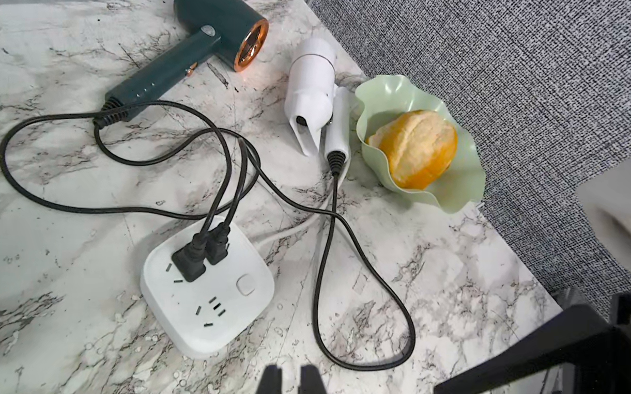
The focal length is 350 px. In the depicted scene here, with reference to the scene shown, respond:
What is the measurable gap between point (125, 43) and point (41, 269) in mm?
272

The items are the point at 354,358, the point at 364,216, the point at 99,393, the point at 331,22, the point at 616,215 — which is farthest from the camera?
the point at 331,22

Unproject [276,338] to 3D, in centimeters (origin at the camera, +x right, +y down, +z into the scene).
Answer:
(-3.8, 12.3, 32.6)

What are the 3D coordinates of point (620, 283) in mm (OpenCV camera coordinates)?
(460, 121, 578)

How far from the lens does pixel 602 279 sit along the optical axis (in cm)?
59.0

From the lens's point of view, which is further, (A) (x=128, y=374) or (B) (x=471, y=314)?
(B) (x=471, y=314)

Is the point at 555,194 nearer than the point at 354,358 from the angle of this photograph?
No

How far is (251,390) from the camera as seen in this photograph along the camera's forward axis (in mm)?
294

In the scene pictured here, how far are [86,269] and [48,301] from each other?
0.033 metres

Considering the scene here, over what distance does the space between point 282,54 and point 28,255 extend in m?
0.420

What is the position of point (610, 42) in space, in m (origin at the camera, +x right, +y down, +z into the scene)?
(0.381, -0.191, 0.485)

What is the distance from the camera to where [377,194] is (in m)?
0.492

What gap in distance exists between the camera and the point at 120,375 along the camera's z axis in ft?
0.825

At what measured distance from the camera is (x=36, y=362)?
0.753ft

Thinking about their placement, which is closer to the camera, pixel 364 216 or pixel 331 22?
pixel 364 216

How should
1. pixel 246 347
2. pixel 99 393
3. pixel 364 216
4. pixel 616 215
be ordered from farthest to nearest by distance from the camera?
pixel 364 216, pixel 246 347, pixel 99 393, pixel 616 215

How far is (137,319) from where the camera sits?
0.274m

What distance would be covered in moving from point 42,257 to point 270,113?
30.0 cm

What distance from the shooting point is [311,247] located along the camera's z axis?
1.296 ft

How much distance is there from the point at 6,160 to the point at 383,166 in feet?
1.284

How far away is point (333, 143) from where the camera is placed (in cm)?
45.4

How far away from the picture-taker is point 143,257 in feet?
0.978

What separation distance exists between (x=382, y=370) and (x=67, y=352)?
0.918 ft
